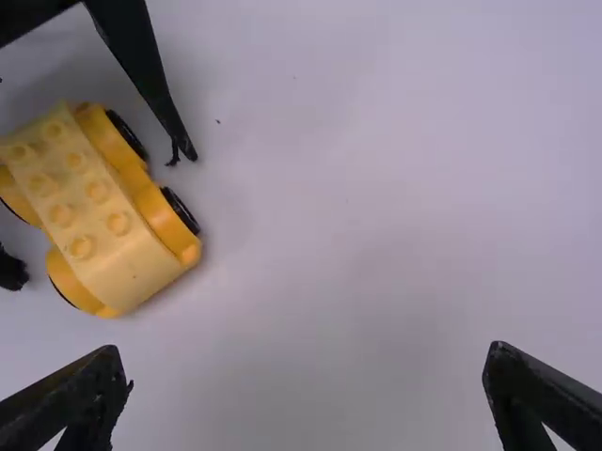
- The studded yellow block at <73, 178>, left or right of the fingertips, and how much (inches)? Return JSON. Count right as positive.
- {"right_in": -3.6}
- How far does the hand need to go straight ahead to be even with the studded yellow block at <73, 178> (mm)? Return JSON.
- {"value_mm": 70}
